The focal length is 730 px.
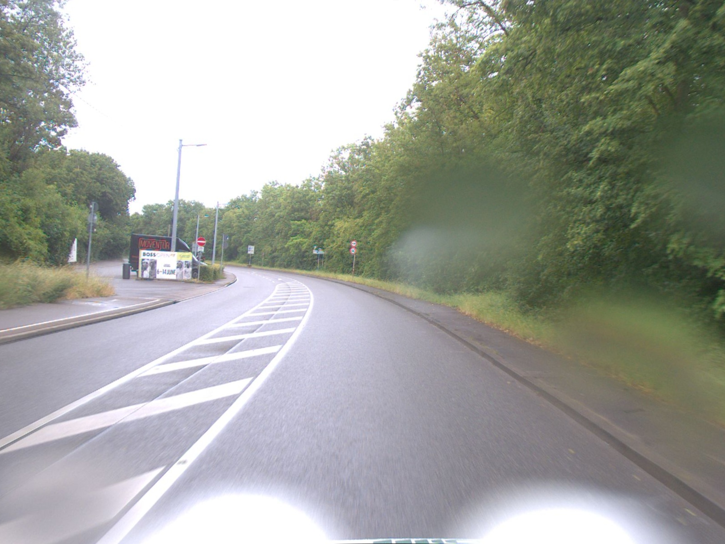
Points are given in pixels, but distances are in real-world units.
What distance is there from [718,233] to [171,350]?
9.93m

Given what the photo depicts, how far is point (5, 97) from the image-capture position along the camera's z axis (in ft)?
135

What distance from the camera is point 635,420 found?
707 cm

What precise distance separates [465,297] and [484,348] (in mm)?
15035

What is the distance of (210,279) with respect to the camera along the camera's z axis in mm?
52315

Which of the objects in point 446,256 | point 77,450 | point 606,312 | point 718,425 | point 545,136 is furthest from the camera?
point 446,256

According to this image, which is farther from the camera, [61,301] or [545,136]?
[61,301]

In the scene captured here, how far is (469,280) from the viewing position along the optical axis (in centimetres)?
3008

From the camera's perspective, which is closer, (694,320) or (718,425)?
(718,425)

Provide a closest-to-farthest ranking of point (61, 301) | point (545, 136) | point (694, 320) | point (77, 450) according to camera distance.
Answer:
1. point (77, 450)
2. point (694, 320)
3. point (545, 136)
4. point (61, 301)

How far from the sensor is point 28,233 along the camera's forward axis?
129ft

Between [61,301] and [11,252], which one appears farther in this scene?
[11,252]

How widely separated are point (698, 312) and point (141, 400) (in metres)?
9.20

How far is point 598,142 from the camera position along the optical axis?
15.4 m

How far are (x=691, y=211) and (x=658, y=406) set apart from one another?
5.33 meters

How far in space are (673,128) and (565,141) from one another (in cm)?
357

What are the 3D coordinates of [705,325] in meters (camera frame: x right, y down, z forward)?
(6.47, 0.96, 13.53)

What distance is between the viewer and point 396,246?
52.9m

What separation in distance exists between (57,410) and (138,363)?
373 centimetres

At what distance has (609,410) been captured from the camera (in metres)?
7.57

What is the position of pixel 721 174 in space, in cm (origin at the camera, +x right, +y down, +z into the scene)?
(588, -153, 1175)

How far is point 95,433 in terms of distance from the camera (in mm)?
6801

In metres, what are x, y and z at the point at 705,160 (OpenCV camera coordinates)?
(6.48, -2.00, 13.56)
